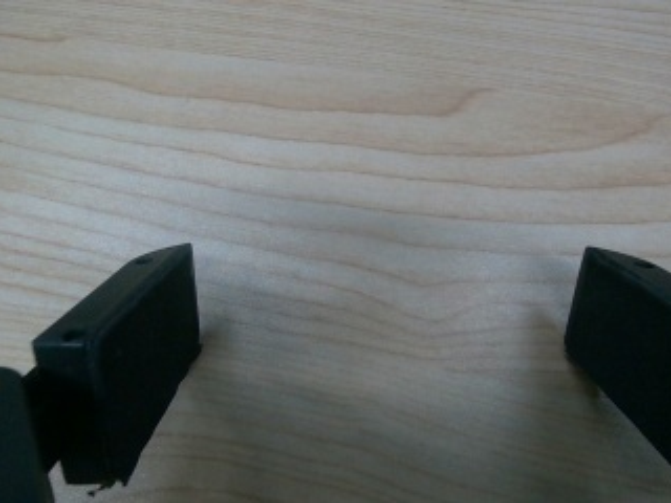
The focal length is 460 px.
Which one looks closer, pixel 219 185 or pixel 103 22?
pixel 219 185

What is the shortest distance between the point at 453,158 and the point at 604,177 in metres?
0.040

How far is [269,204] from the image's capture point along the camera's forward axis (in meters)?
0.118

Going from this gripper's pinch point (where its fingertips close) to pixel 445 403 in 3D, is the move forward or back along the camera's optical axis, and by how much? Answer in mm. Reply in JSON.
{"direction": "back", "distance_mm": 17}

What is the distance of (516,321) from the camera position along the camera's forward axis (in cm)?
10.3

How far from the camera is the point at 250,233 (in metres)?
0.114

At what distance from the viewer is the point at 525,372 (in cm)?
9.8

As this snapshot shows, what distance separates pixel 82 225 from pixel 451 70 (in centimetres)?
11.4

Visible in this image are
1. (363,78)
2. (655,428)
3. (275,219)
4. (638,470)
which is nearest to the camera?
(655,428)

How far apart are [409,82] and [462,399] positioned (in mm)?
92

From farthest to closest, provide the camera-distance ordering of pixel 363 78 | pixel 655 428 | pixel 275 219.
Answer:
pixel 363 78, pixel 275 219, pixel 655 428

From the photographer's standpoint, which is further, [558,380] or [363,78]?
[363,78]

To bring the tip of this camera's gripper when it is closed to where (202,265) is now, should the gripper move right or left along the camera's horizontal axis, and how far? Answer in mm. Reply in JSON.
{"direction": "left", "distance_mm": 41}

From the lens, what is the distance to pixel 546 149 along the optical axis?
0.125 meters

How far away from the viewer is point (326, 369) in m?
0.099

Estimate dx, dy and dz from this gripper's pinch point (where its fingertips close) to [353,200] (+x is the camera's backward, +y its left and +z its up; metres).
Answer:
(-0.006, 0.005, 0.020)

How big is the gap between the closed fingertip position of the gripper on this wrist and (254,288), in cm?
2.9

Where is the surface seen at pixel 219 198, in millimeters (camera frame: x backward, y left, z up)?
(-119, 30, 14)

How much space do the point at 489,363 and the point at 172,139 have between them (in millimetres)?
101

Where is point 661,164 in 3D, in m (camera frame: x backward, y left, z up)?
(-0.122, -0.088, 0.024)

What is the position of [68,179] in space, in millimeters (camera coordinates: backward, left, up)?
(-122, 72, 19)

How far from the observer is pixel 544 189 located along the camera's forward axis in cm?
11.9

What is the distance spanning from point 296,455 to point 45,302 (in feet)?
0.224

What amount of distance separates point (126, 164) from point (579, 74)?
0.136 m

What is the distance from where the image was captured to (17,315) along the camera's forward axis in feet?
0.344

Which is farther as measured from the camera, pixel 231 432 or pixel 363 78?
pixel 363 78

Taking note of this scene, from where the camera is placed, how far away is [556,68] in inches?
5.49
